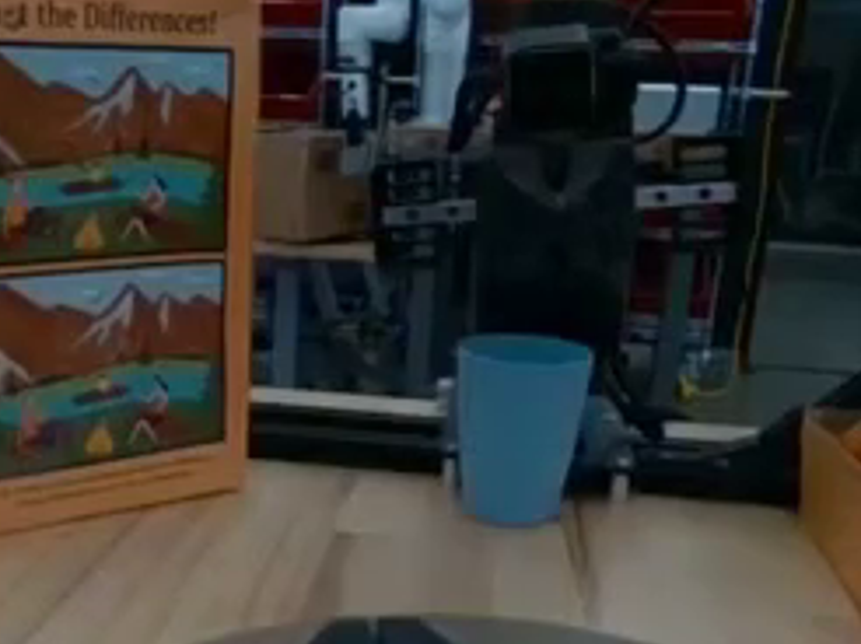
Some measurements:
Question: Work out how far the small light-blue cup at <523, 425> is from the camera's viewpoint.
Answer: 0.663 m.

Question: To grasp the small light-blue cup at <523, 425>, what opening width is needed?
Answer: 0.079 m.

